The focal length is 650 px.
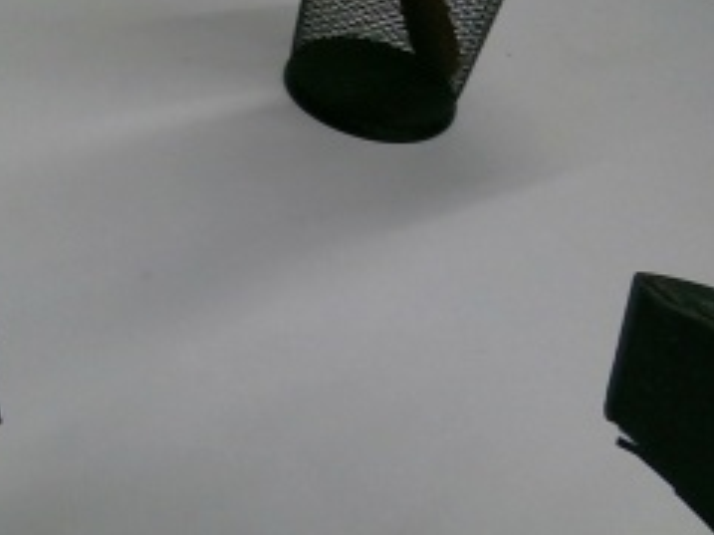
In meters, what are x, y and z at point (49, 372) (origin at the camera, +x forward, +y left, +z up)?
(0.167, 0.085, -0.029)

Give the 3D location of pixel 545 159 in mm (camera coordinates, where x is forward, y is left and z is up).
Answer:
(316, -85, 49)

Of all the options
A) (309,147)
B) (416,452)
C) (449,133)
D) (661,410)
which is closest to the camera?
(661,410)

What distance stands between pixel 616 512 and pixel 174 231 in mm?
160

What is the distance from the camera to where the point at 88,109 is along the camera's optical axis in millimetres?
254

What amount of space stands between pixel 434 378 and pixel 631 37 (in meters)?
0.34

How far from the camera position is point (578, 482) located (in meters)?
0.19

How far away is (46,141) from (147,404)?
123 millimetres

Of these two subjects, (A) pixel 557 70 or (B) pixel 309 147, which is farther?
(A) pixel 557 70

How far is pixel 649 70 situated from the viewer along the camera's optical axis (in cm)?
42.1

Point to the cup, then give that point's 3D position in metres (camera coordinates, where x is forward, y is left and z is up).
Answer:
[374, 28], at (0.260, -0.006, 0.093)

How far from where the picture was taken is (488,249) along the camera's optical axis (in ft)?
0.85

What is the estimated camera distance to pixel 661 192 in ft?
1.05

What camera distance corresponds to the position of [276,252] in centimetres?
22.5

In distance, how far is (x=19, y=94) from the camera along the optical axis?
24.9 centimetres

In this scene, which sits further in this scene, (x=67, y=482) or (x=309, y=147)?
(x=309, y=147)

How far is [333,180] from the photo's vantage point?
0.862 ft

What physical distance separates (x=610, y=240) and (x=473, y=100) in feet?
0.34
